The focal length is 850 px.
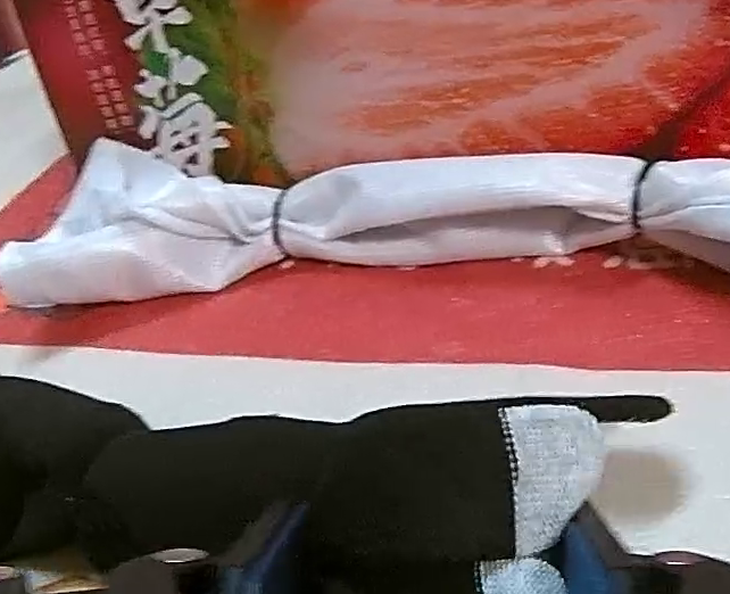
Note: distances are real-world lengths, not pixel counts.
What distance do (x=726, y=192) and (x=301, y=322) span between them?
131 millimetres

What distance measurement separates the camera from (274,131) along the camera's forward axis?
285mm

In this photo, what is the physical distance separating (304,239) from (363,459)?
14.9 centimetres

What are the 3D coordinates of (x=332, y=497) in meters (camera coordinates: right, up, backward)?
(-0.005, -0.032, -0.134)

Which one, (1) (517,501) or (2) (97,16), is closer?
(1) (517,501)

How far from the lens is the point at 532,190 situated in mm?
241

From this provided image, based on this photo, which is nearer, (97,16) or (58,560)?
(58,560)

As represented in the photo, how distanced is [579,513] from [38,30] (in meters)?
0.260

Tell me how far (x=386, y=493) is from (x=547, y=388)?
0.091 metres

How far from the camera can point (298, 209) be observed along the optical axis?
0.276m

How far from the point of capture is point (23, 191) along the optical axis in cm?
41.1

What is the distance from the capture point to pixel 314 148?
28.4 cm

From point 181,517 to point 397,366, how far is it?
0.097 metres

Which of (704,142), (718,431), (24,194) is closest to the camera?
(718,431)

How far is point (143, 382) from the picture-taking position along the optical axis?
10.02 inches

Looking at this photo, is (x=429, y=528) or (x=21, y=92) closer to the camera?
(x=429, y=528)

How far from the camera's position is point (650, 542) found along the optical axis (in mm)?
166

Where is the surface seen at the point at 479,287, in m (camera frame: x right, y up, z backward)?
(0.034, 0.003, -0.253)

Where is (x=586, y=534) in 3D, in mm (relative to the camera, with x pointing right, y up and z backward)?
(31, -34, -114)

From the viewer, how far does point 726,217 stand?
8.10 inches

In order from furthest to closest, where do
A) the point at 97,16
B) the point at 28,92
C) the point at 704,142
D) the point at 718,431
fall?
the point at 28,92, the point at 97,16, the point at 704,142, the point at 718,431

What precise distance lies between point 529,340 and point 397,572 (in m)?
0.114

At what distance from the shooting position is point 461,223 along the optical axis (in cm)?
26.0
